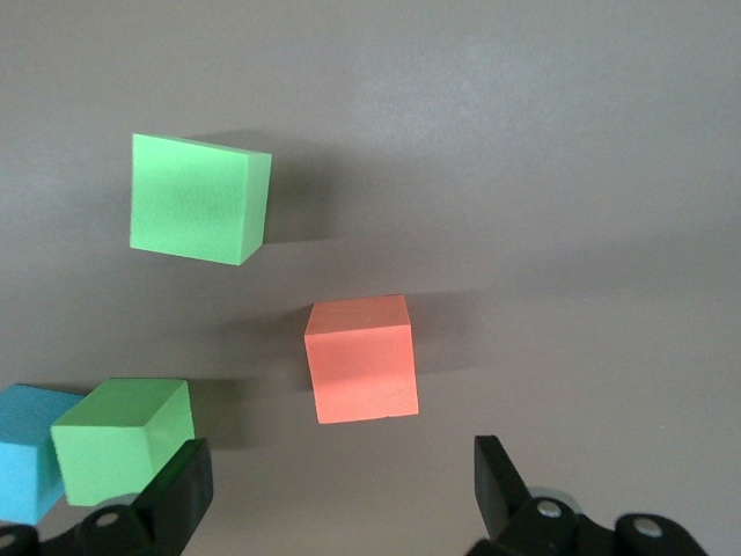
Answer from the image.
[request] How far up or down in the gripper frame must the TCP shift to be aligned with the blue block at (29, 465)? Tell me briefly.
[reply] Approximately 7.2cm down.
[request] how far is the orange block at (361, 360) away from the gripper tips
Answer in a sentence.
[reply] The orange block at (361, 360) is 10.1cm away.
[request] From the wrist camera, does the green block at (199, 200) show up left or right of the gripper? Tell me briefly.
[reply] Left, as far as I can tell.
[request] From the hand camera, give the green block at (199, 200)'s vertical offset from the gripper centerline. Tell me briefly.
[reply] Just 9.2cm up.
